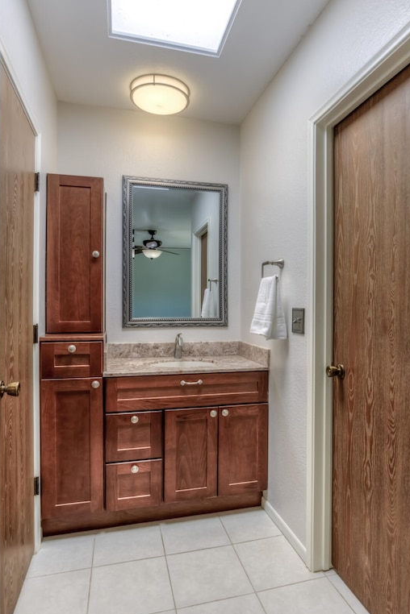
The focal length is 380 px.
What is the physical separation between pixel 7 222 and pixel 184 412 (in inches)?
50.8

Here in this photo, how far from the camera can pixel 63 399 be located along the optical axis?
203 cm

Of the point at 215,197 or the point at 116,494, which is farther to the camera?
the point at 215,197

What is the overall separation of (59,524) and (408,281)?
6.80ft

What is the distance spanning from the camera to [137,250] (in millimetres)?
2582

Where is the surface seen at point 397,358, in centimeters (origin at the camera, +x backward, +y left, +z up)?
(-131, -68, -18)

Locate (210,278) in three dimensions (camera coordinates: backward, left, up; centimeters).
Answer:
(-270, -4, 20)

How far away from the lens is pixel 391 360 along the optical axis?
52.7 inches

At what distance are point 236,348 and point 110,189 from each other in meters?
1.37

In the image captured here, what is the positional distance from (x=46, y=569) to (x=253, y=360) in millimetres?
1503

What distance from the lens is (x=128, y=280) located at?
257 centimetres

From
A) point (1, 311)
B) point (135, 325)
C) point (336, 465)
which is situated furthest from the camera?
point (135, 325)

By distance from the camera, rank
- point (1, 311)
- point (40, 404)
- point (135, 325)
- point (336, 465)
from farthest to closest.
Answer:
point (135, 325), point (40, 404), point (336, 465), point (1, 311)

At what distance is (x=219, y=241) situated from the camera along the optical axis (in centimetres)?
271

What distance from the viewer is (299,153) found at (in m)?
1.87

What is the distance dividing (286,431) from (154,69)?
2100 mm

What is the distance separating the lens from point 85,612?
1.52 meters

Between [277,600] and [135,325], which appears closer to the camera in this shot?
[277,600]

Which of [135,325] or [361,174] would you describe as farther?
[135,325]

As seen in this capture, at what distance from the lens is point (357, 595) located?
5.05 ft

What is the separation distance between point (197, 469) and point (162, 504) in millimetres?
266

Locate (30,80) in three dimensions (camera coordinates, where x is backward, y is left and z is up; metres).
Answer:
(-1.77, 0.78, 1.02)

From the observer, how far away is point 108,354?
2529 millimetres
